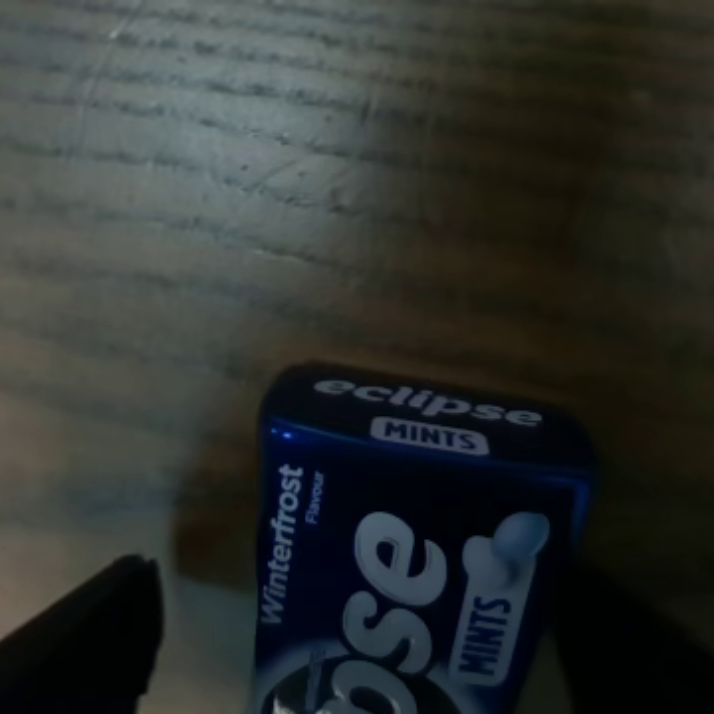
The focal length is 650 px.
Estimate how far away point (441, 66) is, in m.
0.081
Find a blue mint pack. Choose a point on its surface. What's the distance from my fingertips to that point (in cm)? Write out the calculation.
Where the fingertips would meet: at (365, 563), depth: about 9.9 cm
Blue mint pack: at (427, 476), depth: about 7.3 cm
Ahead = object depth - fingertip depth = 7.3 - 9.9 = -2.6 cm
Right of the fingertips: about 0.7 cm
Down from the fingertips: about -1.8 cm
Straight-line distance = sqrt(ahead^2 + right^2 + down^2) = sqrt((-2.6)^2 + 0.7^2 + (-1.8)^2) = 3.2 cm
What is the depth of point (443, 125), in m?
0.083
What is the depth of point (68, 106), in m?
0.087
